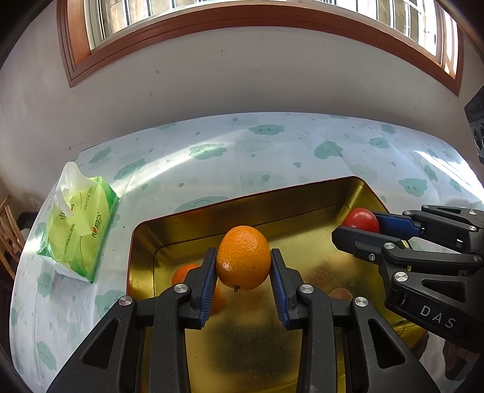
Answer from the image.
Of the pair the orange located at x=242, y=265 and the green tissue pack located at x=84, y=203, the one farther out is the green tissue pack.
